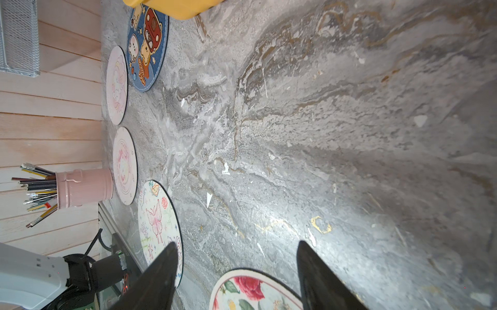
Please say if the coaster at [158, 221] is on the left or right of the tool. Reply in plain English.
=> Relative to the gripper, the coaster at [158, 221] is on the left.
What is the depth gap between the gripper fingertips and the coaster at [158, 221], along the approach direction only, in cm? A rough figure will do. Reply in plain English.
=> Moving straight along its axis, the tool tip reaches the level of the coaster at [158, 221] after 17 cm.
